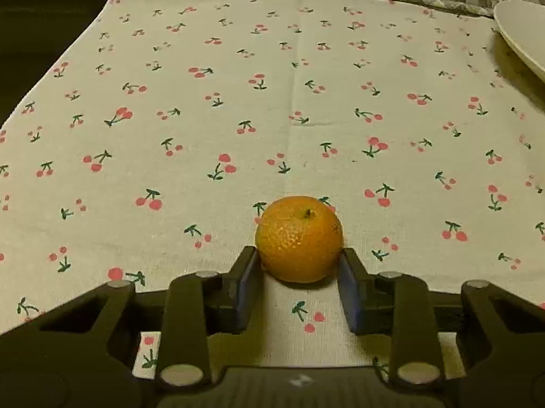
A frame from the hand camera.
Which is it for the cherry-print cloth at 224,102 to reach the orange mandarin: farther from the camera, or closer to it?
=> closer
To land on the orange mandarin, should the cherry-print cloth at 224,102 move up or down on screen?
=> down
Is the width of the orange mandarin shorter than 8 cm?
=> yes
